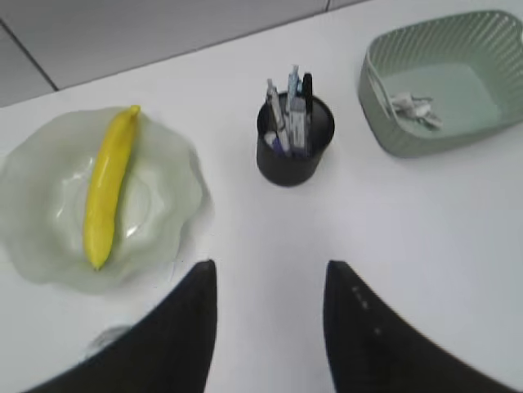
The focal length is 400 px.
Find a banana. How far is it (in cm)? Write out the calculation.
Position in the image: (120, 134)
Opposite edges: (90, 261), (123, 110)
Apparent size = √((123 − 90)² + (261 − 110)²) = 155 px
True size ≈ 17.0 cm
Depth = focal length × true size / apparent size = 400 × 17.0 / 155 = 43.9 cm
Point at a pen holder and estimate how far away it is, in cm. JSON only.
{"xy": [286, 171], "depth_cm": 44.3}
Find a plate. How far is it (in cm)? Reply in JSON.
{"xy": [46, 172], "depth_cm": 46.4}
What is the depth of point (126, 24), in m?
0.470
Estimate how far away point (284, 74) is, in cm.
55.8
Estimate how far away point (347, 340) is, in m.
0.092
